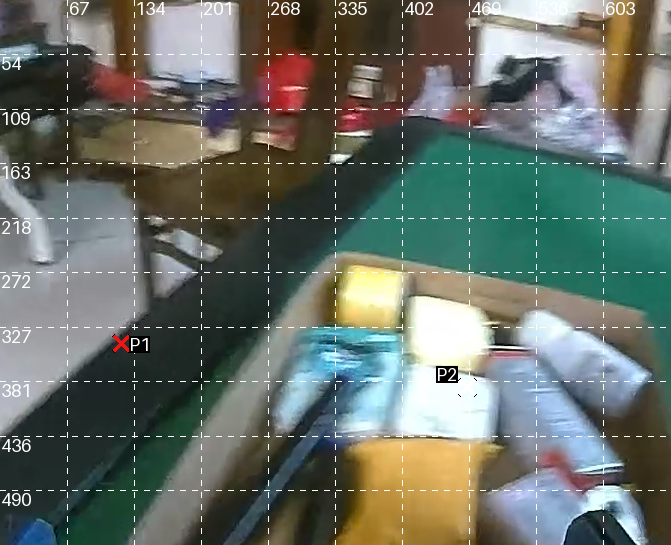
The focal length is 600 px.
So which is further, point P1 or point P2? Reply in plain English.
Depth comparison of point P1 and point P2: the farther is point P1.
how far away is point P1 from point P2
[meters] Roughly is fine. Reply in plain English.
Taking depth into account, point P2 and point P1 are 0.20 m apart.
